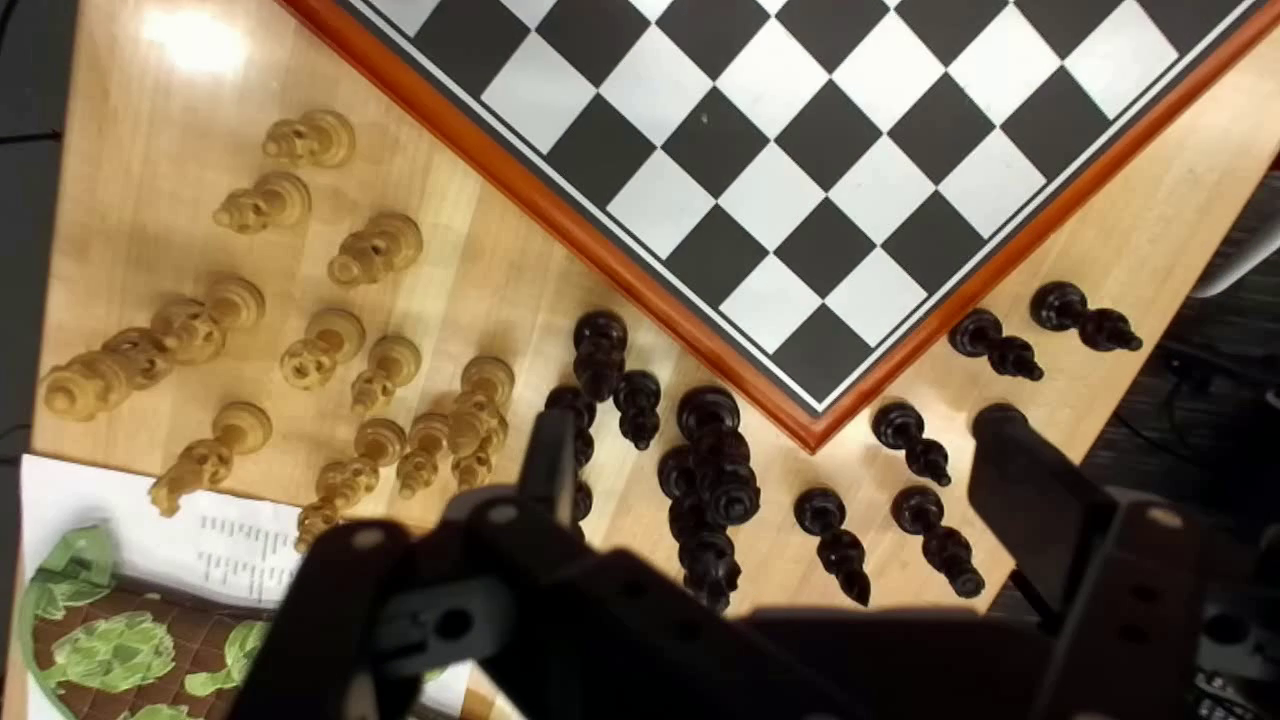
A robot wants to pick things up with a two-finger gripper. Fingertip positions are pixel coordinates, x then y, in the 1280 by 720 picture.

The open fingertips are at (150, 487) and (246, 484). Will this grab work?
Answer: Yes

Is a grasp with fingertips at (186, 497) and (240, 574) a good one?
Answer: No

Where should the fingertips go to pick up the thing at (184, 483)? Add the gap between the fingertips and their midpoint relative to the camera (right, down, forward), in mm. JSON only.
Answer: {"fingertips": [[161, 429], [227, 508]], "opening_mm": 51, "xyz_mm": [-224, 55, 369]}

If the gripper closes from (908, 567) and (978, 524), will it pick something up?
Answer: Yes

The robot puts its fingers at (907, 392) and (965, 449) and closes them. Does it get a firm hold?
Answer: No

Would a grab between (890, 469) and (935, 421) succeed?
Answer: Yes

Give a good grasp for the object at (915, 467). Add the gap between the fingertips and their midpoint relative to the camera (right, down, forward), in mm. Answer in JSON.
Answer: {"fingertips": [[876, 424], [953, 475]], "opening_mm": 57, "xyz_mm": [151, 49, 402]}

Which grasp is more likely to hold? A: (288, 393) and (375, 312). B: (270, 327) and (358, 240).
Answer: A

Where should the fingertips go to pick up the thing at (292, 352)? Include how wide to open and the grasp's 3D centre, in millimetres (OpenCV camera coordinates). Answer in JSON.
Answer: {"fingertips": [[315, 396], [336, 302]], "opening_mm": 55, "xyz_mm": [-164, -5, 383]}

